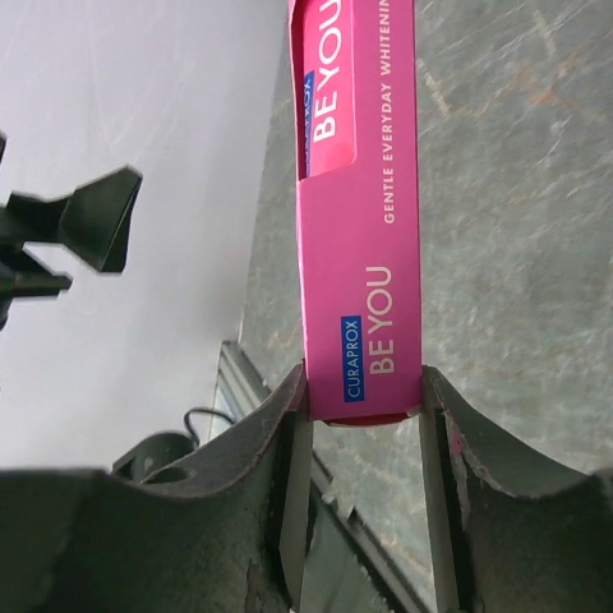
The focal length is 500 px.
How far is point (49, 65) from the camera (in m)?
0.584
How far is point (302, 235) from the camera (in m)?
0.129
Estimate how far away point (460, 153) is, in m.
0.300
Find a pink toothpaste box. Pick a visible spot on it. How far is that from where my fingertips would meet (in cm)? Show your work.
Where the fingertips would meet: at (369, 377), depth ≈ 14.9 cm
Pink toothpaste box: at (350, 45), depth ≈ 12.8 cm
Ahead = object depth − fingertip depth = 12.8 − 14.9 = -2.1 cm
Right of the fingertips ≈ -0.5 cm
Down from the fingertips ≈ -8.8 cm
Distance = √(ahead² + right² + down²) = √((-2.1)² + (-0.5)² + (-8.8)²) = 9.1 cm
